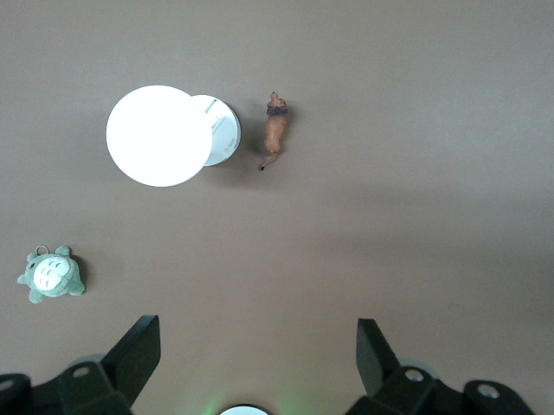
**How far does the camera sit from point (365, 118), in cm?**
58.8

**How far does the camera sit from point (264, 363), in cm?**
68.7

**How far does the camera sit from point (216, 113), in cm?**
56.0

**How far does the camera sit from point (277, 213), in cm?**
62.5

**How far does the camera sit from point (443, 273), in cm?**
64.1

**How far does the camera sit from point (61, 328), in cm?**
68.4

